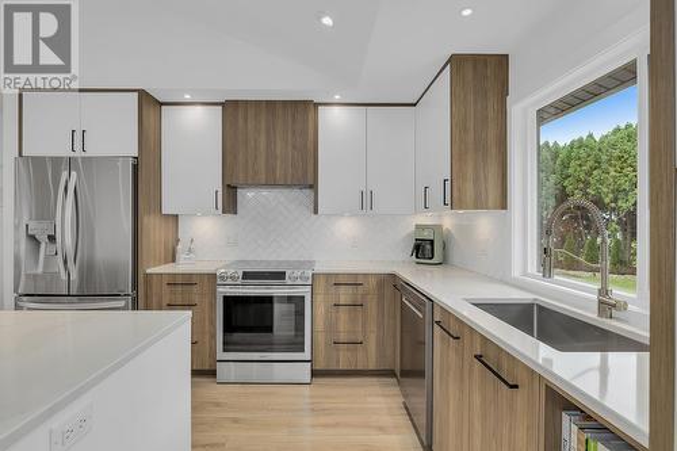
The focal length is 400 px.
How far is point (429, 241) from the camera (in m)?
3.717
